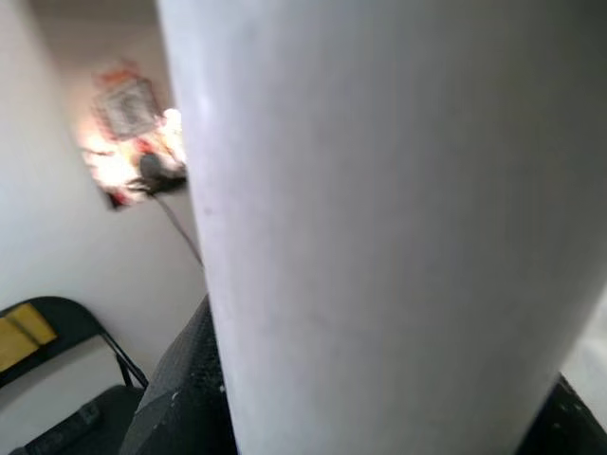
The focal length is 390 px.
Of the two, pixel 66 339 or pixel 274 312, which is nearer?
pixel 274 312

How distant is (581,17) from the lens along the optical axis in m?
0.047

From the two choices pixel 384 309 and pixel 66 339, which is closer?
pixel 384 309

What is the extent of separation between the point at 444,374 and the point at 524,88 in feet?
0.134

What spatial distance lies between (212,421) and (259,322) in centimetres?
1.8

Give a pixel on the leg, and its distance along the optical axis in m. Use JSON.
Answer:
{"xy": [379, 209], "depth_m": 0.051}

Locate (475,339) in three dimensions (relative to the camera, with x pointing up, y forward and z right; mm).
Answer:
(-17, 55, 25)

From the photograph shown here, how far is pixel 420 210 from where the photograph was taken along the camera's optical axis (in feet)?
0.164

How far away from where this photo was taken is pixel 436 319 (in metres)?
0.054

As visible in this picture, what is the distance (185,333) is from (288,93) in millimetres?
47

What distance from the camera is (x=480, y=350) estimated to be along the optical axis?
0.056 metres

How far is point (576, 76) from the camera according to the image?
0.157 ft

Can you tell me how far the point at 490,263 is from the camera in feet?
0.169

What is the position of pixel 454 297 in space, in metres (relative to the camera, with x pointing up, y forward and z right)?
(-0.010, 0.053, 0.021)

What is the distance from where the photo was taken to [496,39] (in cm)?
4.7

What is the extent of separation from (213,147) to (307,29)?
20 millimetres

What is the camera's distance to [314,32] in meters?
0.048
